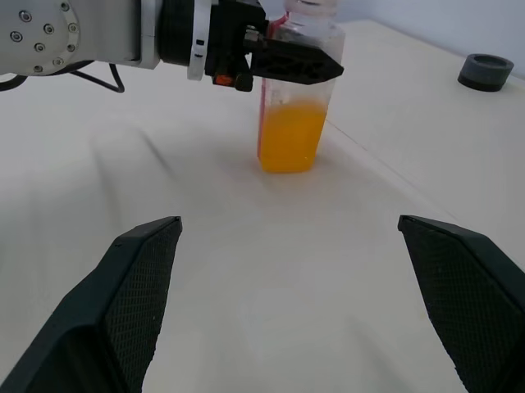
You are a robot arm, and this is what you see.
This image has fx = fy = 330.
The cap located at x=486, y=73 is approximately 6.3 cm in width.
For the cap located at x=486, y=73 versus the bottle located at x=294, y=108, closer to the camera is the bottle.
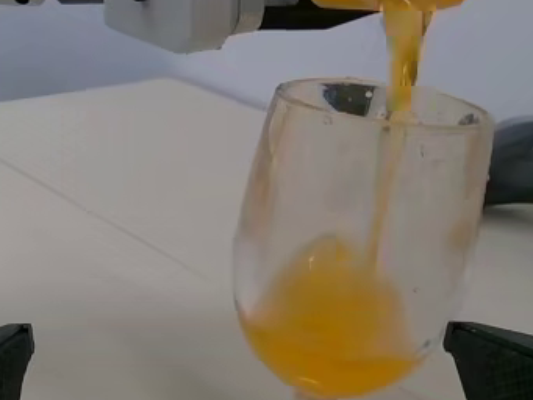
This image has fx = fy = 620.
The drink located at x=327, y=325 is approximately 4.3 cm in width.
